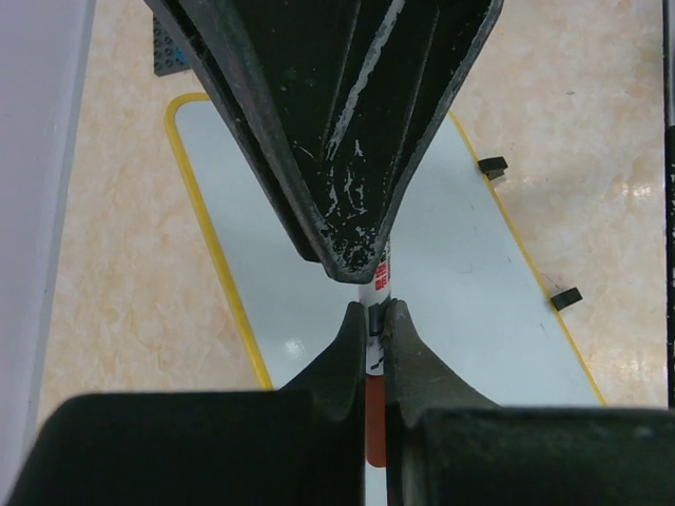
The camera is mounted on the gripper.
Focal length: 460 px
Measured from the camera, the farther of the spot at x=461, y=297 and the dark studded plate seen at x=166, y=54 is the dark studded plate seen at x=166, y=54.
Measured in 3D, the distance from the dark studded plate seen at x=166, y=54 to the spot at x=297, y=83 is 59.4 centimeters.
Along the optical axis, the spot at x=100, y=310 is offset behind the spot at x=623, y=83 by 16.5 centimeters.
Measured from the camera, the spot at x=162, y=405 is 3.5 centimeters away.
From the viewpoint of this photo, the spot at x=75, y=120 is 64.5 centimeters away.
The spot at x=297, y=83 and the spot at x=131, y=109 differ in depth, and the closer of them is the spot at x=297, y=83.
